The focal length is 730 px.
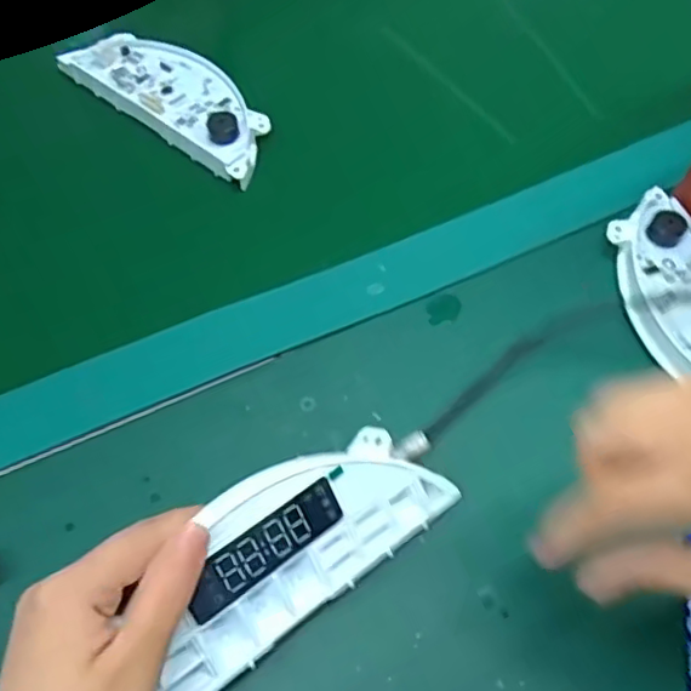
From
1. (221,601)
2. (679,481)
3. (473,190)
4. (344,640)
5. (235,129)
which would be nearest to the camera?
(679,481)

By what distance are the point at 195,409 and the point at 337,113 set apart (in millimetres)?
287

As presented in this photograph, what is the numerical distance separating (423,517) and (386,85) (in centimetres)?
35.7

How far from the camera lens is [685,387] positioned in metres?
0.261

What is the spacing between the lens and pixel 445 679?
323 mm

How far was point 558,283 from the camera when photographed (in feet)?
1.420

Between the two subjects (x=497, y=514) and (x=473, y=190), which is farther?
(x=473, y=190)

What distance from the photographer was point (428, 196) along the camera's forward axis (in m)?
0.551

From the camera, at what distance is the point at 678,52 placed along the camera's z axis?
596 millimetres

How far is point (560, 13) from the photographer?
24.90 inches

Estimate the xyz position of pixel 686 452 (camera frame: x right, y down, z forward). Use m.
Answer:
(0.115, 0.036, 0.246)

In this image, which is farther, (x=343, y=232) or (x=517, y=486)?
(x=343, y=232)

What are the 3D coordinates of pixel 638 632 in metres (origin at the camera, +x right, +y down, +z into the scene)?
(0.133, 0.130, 0.331)

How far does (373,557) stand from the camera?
13.05 inches

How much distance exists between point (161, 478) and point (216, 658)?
0.101 metres

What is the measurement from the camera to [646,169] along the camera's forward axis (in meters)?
0.456

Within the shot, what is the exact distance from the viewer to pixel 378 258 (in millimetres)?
443

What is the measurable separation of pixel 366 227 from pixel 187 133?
149mm

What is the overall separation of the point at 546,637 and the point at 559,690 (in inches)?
0.87

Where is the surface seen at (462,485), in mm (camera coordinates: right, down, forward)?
(57, 69, 358)

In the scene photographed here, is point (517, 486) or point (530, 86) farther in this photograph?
point (530, 86)

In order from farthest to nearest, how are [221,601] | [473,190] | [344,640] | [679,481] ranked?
[473,190]
[344,640]
[221,601]
[679,481]

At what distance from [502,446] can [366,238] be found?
0.781 feet
